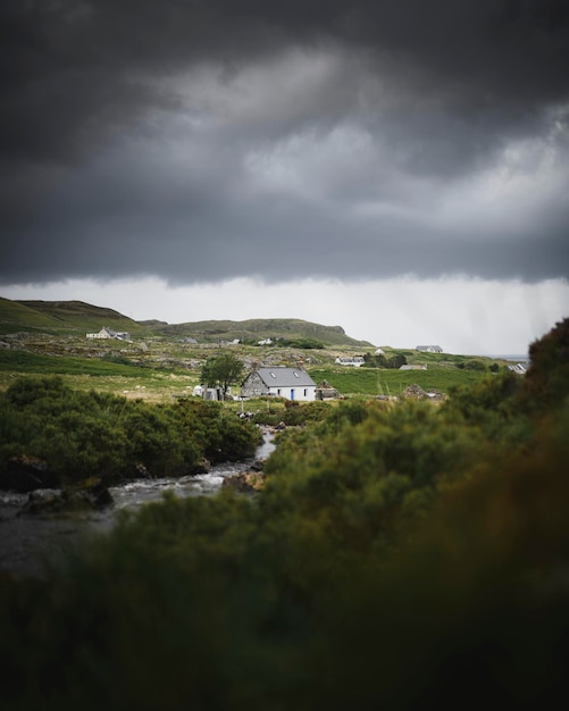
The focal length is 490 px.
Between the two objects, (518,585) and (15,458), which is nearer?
(518,585)

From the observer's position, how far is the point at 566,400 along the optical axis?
8.94 m

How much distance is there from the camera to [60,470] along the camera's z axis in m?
21.8

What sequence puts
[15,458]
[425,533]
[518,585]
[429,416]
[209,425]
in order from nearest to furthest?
[518,585] → [425,533] → [429,416] → [15,458] → [209,425]

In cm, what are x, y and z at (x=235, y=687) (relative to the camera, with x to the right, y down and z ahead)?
(-45, 309, 458)

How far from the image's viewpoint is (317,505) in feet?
32.3

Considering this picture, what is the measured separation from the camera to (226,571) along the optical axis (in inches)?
290

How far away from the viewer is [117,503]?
716 inches

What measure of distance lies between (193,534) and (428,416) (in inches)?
256

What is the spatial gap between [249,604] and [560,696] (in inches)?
135

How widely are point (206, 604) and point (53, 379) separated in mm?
29261

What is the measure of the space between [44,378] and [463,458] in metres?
29.4

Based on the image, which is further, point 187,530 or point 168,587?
point 187,530

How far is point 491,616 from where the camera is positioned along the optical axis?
4172mm

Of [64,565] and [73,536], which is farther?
[73,536]

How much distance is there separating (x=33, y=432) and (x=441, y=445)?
21124 mm

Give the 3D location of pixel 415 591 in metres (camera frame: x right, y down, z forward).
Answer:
(1.28, 2.32, 4.84)

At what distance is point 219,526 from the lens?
9.16 metres

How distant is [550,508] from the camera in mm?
4969

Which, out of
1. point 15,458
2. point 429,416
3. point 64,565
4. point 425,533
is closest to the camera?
point 425,533

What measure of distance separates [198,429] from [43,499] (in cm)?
1523

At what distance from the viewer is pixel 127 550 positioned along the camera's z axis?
7840 millimetres

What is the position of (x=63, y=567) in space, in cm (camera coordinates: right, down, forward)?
(-389, 372, 865)
